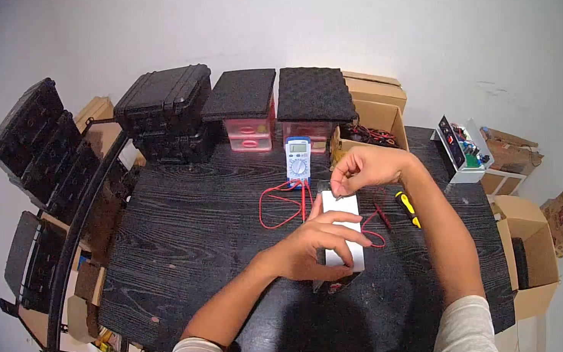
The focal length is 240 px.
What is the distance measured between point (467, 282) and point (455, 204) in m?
0.424

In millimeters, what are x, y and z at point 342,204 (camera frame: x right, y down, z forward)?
(102, 48, 382)

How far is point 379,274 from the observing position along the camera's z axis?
1.604 ft

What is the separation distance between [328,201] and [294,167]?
248mm

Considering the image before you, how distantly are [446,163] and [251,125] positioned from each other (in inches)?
26.15

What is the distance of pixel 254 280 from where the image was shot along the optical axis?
1.085ft

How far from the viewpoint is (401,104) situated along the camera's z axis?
89.7 centimetres

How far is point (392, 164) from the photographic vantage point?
0.333m

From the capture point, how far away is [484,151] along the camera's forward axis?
0.570 metres

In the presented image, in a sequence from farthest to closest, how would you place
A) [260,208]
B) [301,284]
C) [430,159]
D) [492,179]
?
[492,179]
[430,159]
[260,208]
[301,284]

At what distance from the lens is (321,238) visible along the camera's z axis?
0.312 meters

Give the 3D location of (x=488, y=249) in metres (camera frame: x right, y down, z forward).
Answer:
(0.630, 0.231, 0.484)

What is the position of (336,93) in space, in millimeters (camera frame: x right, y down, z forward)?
(150, -227, 607)

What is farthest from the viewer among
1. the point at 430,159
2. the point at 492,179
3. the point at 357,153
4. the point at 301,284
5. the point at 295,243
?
the point at 492,179

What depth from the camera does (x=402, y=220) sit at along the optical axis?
1.891 feet

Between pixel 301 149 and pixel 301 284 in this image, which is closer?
pixel 301 284

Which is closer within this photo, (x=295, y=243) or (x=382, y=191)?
(x=295, y=243)

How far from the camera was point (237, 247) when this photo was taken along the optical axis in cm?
55.3

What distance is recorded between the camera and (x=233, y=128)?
68.5cm

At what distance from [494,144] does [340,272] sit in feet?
5.358

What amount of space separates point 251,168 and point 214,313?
0.445 metres

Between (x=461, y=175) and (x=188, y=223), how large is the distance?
0.847 meters
